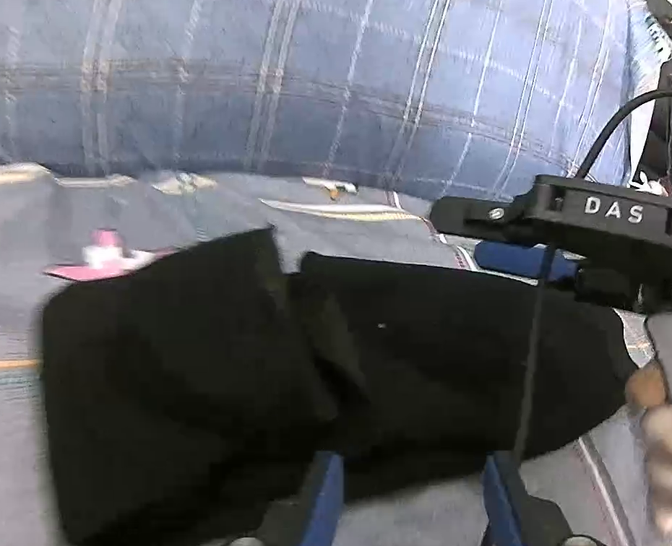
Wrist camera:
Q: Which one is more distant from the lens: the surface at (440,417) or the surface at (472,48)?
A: The surface at (472,48) is the more distant one.
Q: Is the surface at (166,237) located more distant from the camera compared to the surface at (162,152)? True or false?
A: false
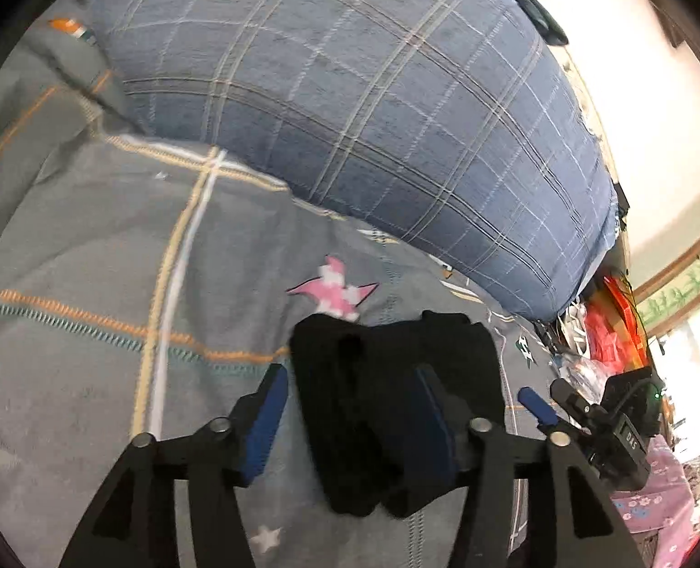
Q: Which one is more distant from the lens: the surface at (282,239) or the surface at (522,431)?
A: The surface at (522,431) is the more distant one.
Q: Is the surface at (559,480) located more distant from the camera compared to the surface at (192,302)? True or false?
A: false
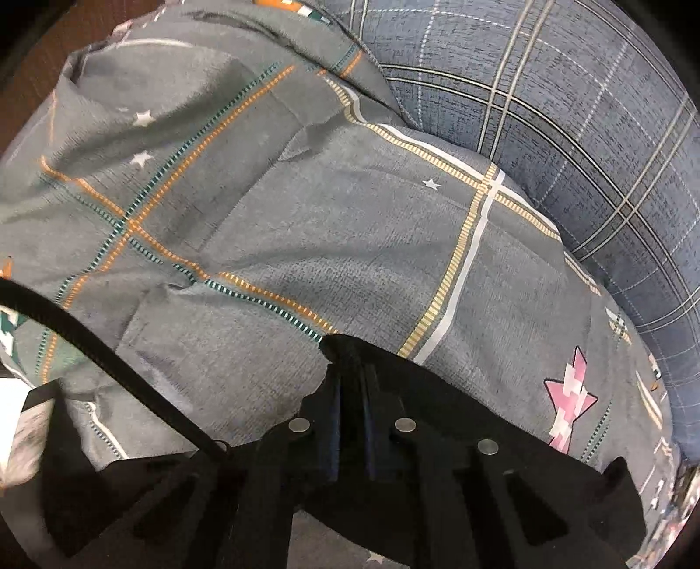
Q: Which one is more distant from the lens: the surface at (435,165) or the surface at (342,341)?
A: The surface at (435,165) is the more distant one.
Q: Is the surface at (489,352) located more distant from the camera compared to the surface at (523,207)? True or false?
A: false
